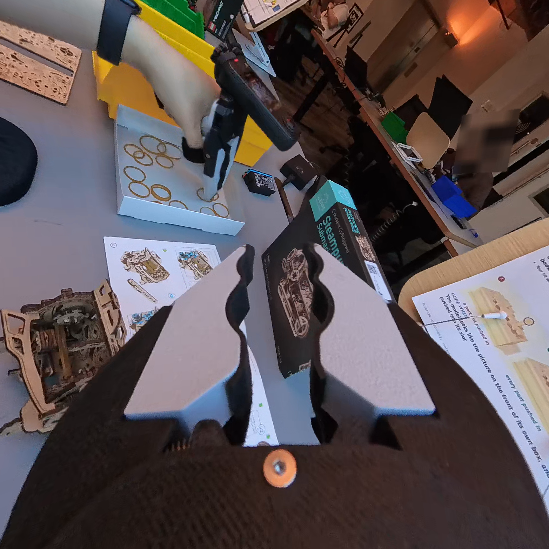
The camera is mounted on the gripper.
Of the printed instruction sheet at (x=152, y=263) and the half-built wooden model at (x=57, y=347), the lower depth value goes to the half-built wooden model.
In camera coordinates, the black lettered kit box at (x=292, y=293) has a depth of 37.4 cm.
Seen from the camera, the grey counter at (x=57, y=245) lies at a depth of 29.5 cm.
